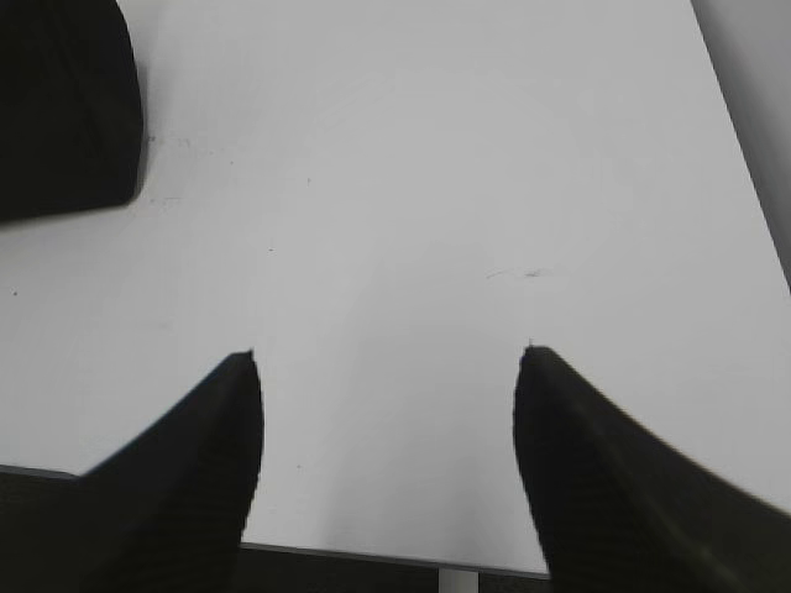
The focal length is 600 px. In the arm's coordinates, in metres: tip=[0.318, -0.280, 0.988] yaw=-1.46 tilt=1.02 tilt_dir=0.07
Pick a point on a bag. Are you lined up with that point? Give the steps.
Bag: at (62, 105)
Where the gripper would land, going straight down: (358, 572)
Offset right in the image: about -0.169 m
Offset up in the image: about 0.223 m
Image right, in the arm's axes = (cos(yaw), sin(yaw)) = (cos(-1.46), sin(-1.46)) = (0.111, -0.994)
Image up, in the arm's axes = (-sin(yaw), cos(yaw)) = (0.994, 0.111)
Move = offset right * image right + offset up * image up = -0.169 * (0.111, -0.994) + 0.223 * (0.994, 0.111) = (0.203, 0.193) m
Goal = tip + move = (0.318, -0.280) + (0.203, 0.193) = (0.521, -0.087) m
Distance to move = sqrt(0.203^2 + 0.193^2) = 0.280 m
Lined up (within 0.02 m)? 0.280 >= 0.02, so no
